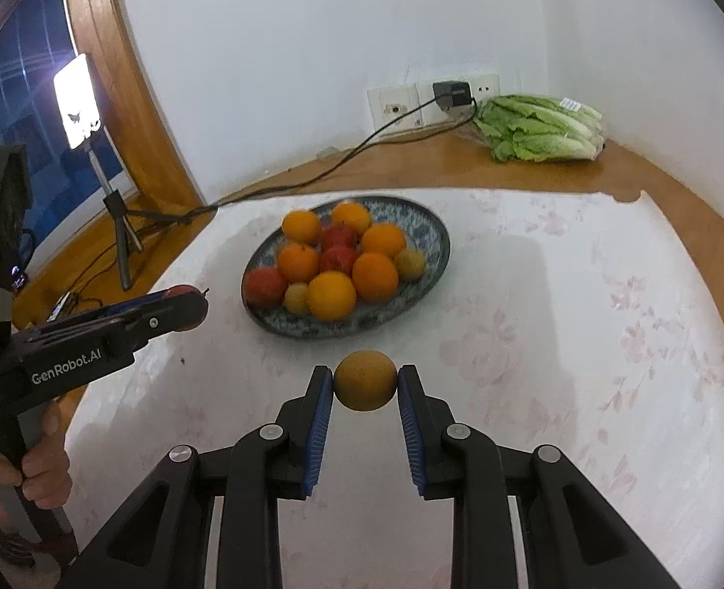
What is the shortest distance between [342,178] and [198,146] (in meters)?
0.259

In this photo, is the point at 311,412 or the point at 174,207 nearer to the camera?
the point at 311,412

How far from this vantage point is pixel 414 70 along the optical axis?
1.356ft

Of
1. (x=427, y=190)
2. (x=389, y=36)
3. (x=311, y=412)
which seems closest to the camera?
(x=311, y=412)

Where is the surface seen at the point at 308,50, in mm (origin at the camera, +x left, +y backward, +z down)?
(87, -356, -382)

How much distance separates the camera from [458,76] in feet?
1.406

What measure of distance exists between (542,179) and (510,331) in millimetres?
241

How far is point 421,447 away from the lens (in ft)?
0.236

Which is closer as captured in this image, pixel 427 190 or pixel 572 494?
pixel 572 494

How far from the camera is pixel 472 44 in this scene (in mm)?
387

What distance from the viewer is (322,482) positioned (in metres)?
0.142

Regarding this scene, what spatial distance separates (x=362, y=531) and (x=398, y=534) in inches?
0.72

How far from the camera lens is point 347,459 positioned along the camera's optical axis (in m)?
0.149

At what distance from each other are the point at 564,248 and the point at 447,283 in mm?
112

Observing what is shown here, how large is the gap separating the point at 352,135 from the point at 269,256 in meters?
0.318

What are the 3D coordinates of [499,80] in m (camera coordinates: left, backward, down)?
(-0.266, -0.438, -0.420)

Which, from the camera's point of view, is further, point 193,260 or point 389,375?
point 193,260

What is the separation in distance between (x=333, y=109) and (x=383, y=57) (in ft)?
0.412

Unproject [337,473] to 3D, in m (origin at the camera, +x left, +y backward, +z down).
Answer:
(0.014, -0.144, 0.097)

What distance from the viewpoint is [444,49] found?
1.284 feet

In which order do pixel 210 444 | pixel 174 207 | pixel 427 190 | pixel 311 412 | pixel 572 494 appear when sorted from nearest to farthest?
pixel 572 494
pixel 311 412
pixel 210 444
pixel 427 190
pixel 174 207

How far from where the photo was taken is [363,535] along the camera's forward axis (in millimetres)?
117

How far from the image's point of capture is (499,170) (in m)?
0.334
